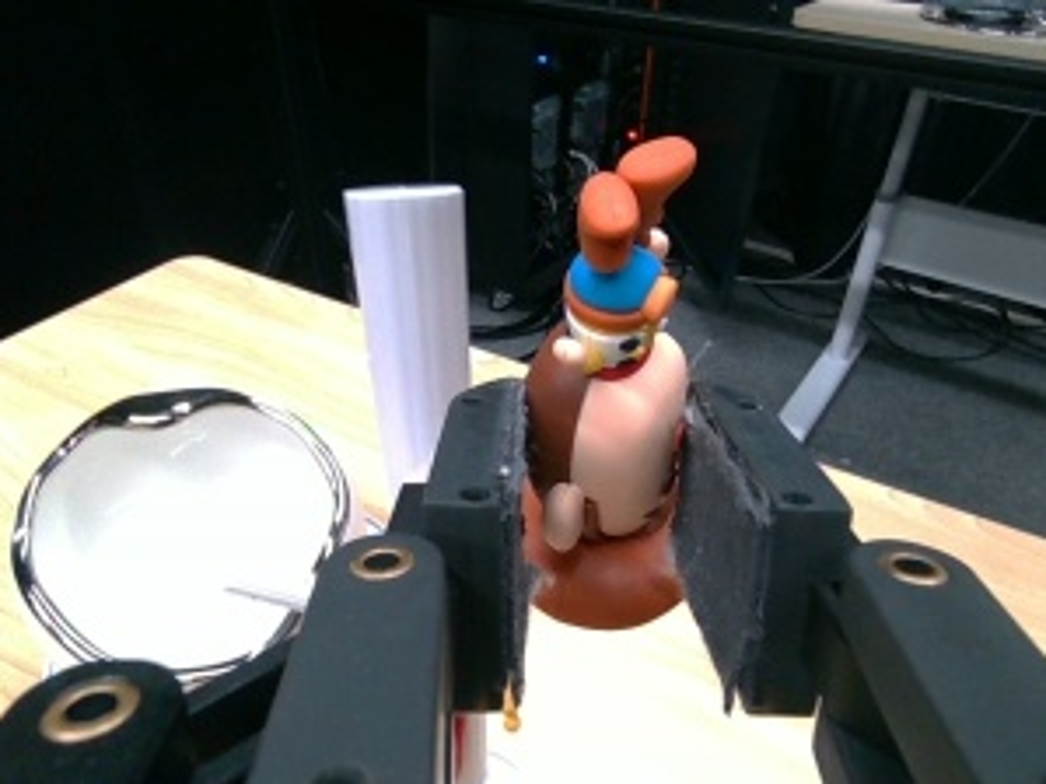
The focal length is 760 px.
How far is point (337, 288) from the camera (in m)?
1.621
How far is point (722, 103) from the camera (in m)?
1.494
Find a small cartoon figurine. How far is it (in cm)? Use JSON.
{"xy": [606, 376], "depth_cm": 9.3}
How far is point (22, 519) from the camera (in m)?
0.292
